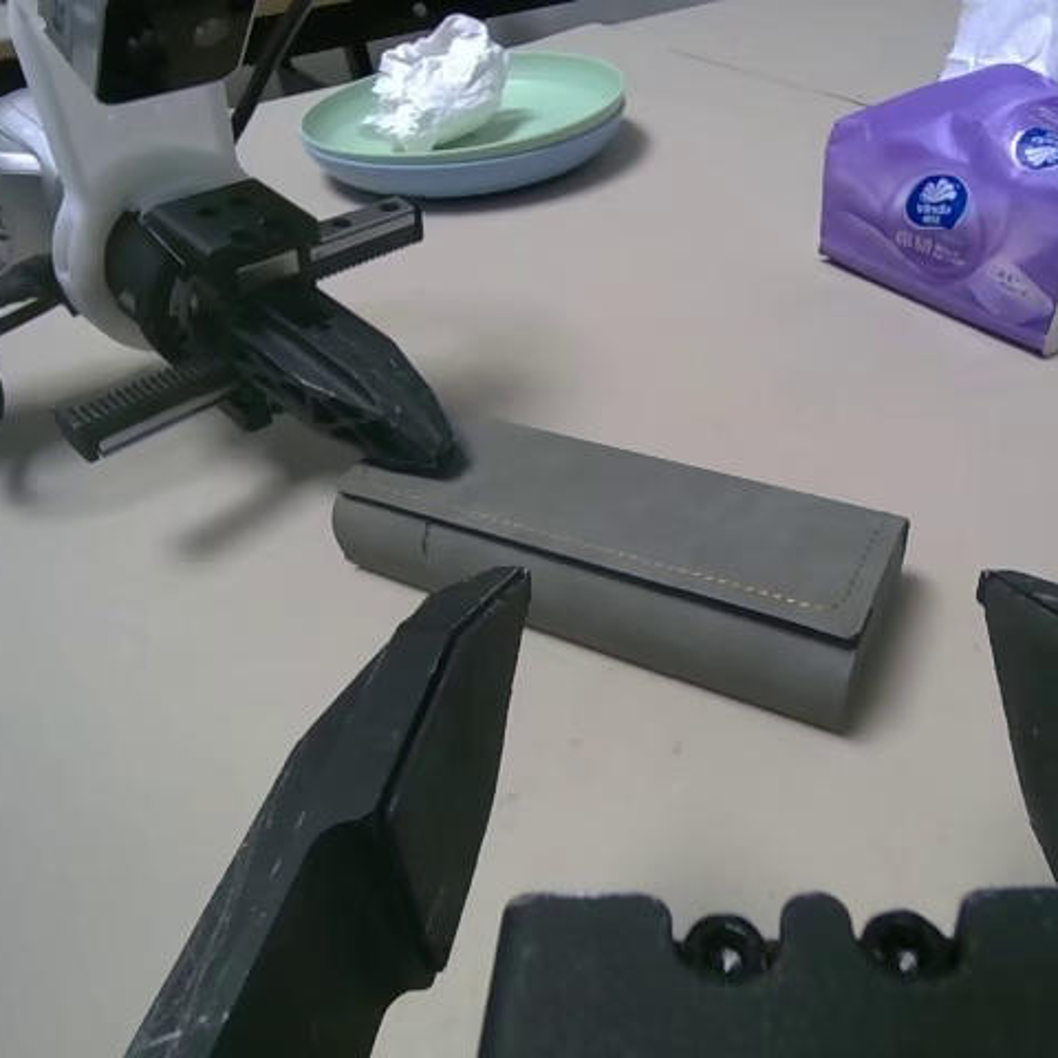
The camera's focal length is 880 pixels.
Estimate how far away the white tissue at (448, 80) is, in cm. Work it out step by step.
True size ≈ 9.0 cm
Endpoints: (369, 125), (503, 50)
Apparent size = √((503 - 369)² + (125 - 50)²) = 154 px
Depth = focal length · true size / apparent size = 880 · 9.0 / 154 = 51.4 cm
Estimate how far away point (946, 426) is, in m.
0.300
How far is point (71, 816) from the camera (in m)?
0.196
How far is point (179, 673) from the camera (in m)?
0.227
